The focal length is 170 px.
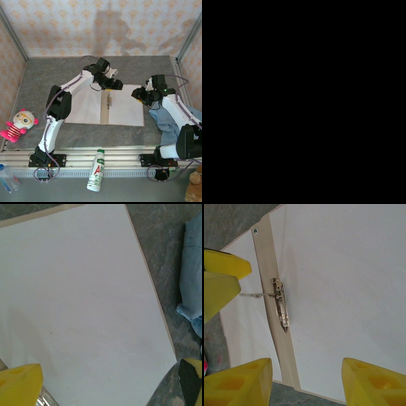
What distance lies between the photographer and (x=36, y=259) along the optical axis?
0.156 meters

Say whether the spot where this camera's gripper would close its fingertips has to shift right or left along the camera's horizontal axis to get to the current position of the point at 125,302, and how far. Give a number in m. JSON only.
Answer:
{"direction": "right", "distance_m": 0.029}

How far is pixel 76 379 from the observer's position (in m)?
0.187

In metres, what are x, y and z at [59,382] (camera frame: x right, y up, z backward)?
(-0.043, -0.082, -0.176)

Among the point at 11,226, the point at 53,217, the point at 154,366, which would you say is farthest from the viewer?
the point at 154,366

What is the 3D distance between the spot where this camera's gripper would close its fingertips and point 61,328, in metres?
0.094

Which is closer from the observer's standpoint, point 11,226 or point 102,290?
point 11,226

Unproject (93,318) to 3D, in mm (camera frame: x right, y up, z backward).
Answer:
(-9, -16, -198)

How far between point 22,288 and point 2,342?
0.049 metres

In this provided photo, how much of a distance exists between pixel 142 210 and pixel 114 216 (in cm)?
6.3

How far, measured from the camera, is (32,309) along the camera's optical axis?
0.513 feet

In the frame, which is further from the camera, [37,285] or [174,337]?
[174,337]

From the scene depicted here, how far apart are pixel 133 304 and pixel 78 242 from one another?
0.113 m

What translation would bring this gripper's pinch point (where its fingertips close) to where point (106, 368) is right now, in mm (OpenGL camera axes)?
(2, -47, -120)

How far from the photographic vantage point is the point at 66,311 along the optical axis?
0.177 m

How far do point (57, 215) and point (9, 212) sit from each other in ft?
0.142

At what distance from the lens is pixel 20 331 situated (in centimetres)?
15.1

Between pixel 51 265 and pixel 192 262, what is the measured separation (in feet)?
0.798

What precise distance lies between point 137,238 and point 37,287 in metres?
0.160

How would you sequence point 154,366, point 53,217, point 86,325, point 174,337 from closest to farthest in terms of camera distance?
point 53,217
point 86,325
point 154,366
point 174,337

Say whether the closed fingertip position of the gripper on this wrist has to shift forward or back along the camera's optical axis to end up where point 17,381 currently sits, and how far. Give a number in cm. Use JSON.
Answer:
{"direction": "back", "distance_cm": 2.1}

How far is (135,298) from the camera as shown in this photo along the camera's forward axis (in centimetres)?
24.2

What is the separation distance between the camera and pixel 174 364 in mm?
319

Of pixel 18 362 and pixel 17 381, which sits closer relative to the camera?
pixel 17 381

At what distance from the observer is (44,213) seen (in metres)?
0.159

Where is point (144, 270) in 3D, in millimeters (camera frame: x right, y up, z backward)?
(67, 52, -251)

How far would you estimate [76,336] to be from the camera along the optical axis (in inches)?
7.31
